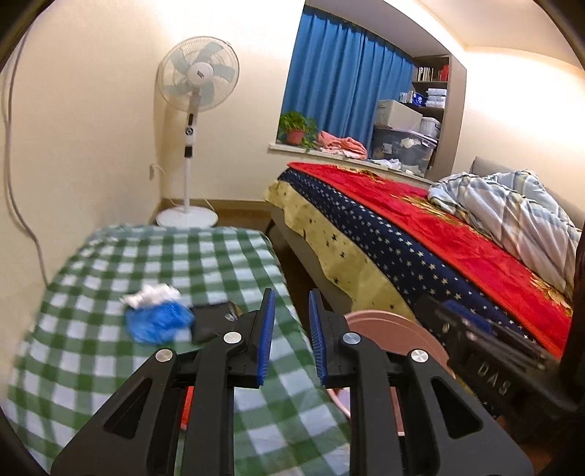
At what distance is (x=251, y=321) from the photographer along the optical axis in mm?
92

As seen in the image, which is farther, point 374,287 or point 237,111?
point 237,111

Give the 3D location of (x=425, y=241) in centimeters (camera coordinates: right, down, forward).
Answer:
(27.4, 0.5, 40.7)

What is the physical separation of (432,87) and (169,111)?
2.842 metres

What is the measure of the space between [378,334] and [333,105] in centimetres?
229.4

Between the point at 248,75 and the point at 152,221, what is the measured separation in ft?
3.618

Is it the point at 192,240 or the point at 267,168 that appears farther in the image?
the point at 267,168

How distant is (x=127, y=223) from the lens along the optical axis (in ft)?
2.419

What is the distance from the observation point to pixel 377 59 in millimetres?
1883

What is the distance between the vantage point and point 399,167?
202.7cm

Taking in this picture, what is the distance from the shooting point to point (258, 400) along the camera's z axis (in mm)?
204

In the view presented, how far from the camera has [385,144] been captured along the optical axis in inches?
86.68

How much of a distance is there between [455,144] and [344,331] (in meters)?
2.985

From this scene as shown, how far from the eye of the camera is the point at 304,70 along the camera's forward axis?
1777 mm

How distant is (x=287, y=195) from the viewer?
99.2 centimetres

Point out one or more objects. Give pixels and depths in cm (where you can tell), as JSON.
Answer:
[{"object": "green checked table", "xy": [109, 366]}, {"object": "standing fan", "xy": [195, 84], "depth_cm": 84.5}, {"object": "black wallet", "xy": [210, 322], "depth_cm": 29.2}, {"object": "blue wad", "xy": [158, 322], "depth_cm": 25.2}, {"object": "red wad", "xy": [188, 402]}, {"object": "white wad", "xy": [151, 294], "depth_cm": 26.5}]

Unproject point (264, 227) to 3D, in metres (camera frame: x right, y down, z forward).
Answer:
(-0.176, -0.071, 1.414)

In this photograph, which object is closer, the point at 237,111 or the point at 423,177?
the point at 237,111
